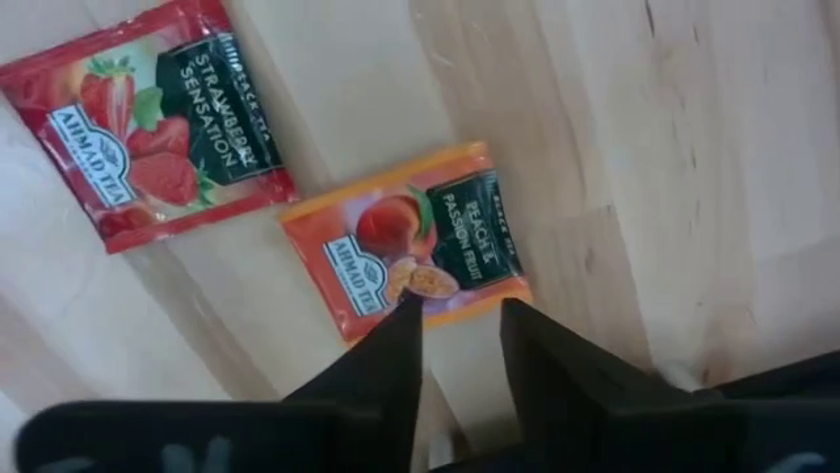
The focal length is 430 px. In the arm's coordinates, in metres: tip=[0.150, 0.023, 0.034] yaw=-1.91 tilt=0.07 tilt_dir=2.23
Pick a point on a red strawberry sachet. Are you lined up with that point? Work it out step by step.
Red strawberry sachet: pixel (133, 99)
Going straight down, the gripper lands at: (456, 237)
Error right in the image ~ -0.103 m
Error up in the image ~ 0.046 m
Image right, in the arm's axes = (cos(yaw), sin(yaw)) = (cos(-1.91), sin(-1.91)) = (-0.333, -0.943)
Image up, in the arm's axes = (-sin(yaw), cos(yaw)) = (0.943, -0.333)
Move = error right * image right + error up * image up = -0.103 * (-0.333, -0.943) + 0.046 * (0.943, -0.333) = (0.078, 0.082) m
Target = tip + move = (0.150, 0.023) + (0.078, 0.082) = (0.228, 0.105) m
Length of the move = sqrt(0.078**2 + 0.082**2) = 0.113 m
Lined up (within 0.02 m)? 0.113 >= 0.02, so no
